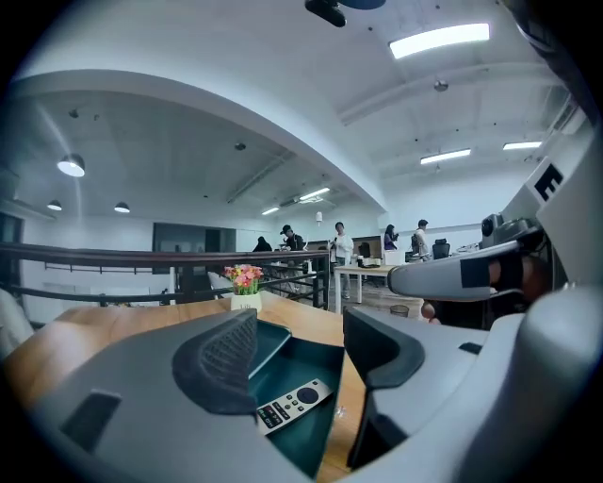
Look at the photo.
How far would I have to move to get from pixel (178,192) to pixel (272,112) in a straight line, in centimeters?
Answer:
Taking depth into account, pixel (178,192) and pixel (272,112) are 588.1 cm apart.
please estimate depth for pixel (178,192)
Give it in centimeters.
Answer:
Pixel (178,192) has a depth from the camera of 460.4 cm.
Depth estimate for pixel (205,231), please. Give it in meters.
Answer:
From the viewpoint of this photo, pixel (205,231) is 6.020 m away.
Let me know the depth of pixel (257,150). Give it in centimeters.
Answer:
Pixel (257,150) appears at a camera distance of 332.1 cm.
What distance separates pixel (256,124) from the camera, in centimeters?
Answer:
The range from the camera to pixel (256,124) is 115.1 cm.
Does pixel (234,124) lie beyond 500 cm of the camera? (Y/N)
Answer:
N.
